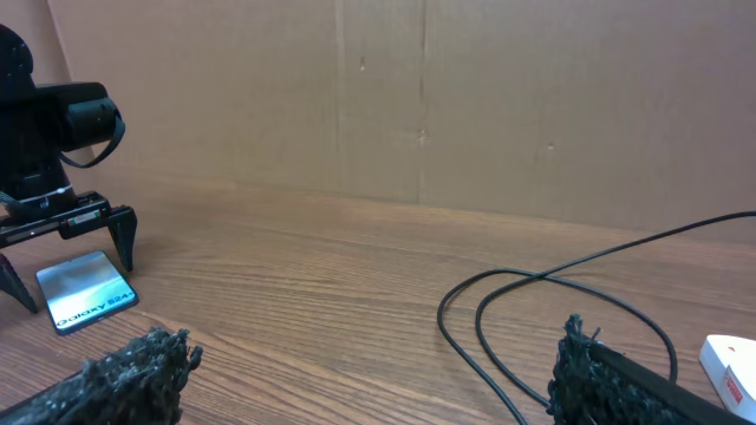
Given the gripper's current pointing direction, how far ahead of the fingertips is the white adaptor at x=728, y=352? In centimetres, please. ~16.2 centimetres
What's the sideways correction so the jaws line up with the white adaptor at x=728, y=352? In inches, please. 11.1 inches to the right
